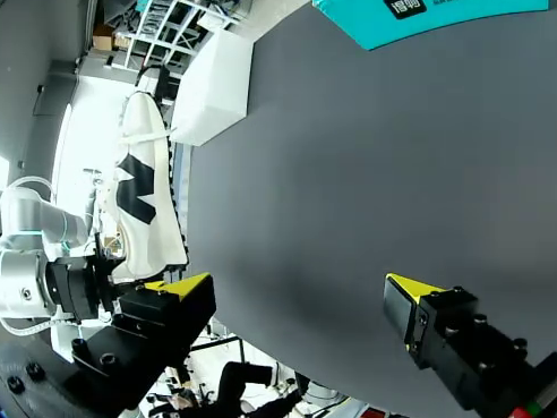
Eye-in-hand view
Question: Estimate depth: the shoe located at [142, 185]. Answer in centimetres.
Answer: About 28.9 centimetres.

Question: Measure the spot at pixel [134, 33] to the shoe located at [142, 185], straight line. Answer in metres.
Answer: About 4.352 metres.

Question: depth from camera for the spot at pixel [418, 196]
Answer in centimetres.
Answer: About 30.4 centimetres.

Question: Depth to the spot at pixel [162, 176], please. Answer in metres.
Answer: About 0.305 metres.

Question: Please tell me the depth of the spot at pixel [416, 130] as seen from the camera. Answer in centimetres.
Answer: About 30.2 centimetres.

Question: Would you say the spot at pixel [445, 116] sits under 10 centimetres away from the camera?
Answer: No.

